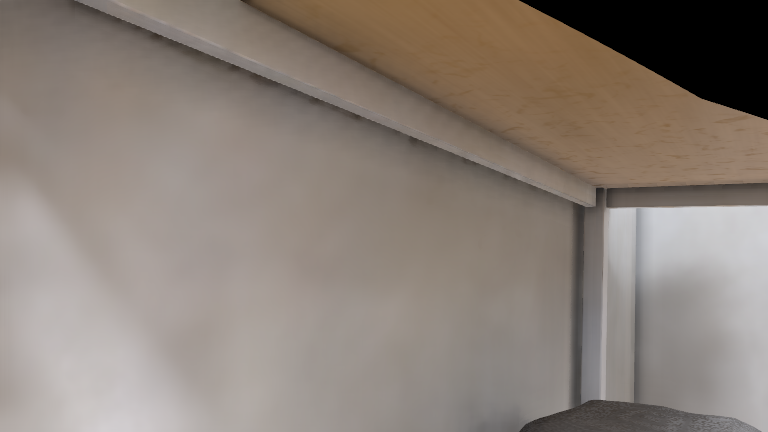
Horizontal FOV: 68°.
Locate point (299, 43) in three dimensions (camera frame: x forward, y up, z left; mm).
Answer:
(452, 137, 67)

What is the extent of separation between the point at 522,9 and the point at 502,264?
1.734 ft

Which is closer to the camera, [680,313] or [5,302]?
[5,302]

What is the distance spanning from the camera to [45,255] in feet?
1.094

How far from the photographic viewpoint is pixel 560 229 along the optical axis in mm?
1097

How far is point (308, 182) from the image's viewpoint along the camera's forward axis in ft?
1.699

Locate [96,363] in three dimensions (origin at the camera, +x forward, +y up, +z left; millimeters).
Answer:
(357, -92, 180)

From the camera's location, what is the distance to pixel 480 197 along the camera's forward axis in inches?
31.89

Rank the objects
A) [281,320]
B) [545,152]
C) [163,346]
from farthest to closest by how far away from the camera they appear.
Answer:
1. [545,152]
2. [281,320]
3. [163,346]

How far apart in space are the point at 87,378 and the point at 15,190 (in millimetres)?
122

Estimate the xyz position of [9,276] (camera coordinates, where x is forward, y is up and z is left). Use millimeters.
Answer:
(318, -34, 209)

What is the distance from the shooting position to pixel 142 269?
0.384 metres

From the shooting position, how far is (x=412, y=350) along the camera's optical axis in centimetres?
65.9

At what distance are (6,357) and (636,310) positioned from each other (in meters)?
1.619

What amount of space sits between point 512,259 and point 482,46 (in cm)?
49.9

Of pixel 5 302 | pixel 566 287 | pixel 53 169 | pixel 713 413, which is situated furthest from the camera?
pixel 713 413

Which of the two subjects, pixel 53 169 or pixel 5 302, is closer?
pixel 5 302

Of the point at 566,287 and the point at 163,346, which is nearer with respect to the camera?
the point at 163,346

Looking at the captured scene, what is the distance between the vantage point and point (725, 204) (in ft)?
3.409

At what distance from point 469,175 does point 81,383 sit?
551mm

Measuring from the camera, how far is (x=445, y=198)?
72.6 cm

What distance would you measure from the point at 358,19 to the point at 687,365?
4.920ft

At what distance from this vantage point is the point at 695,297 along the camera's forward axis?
1.547 metres
